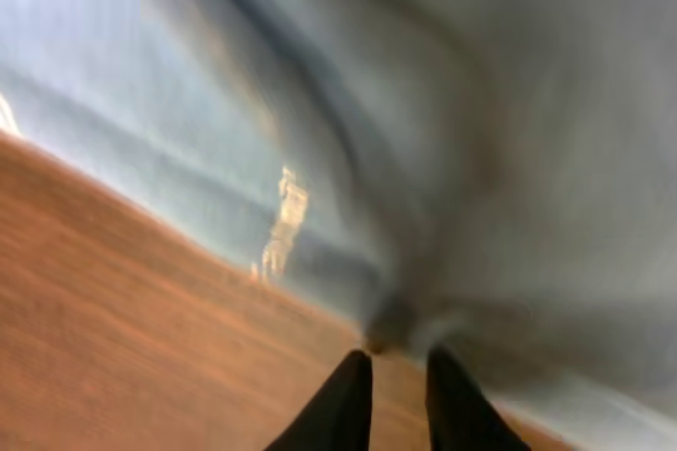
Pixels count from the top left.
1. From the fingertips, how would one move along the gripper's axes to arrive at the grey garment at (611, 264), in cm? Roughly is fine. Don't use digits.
right by four centimetres, up by three centimetres, forward by zero centimetres
